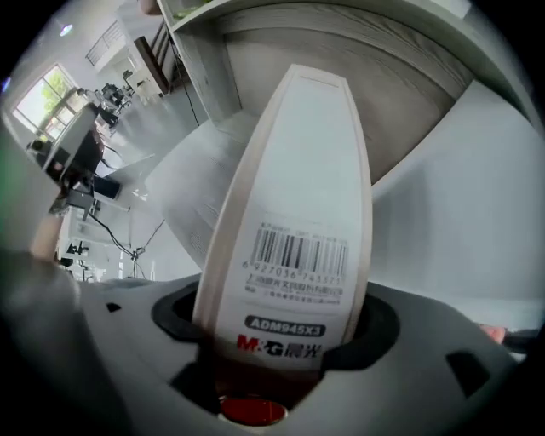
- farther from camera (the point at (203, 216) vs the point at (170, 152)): The point at (170, 152).
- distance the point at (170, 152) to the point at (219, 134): 0.198 m.
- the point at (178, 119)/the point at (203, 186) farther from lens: The point at (178, 119).
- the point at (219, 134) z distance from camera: 0.377 m.
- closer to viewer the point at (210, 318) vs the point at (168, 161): The point at (210, 318).
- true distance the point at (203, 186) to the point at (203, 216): 0.089 m.
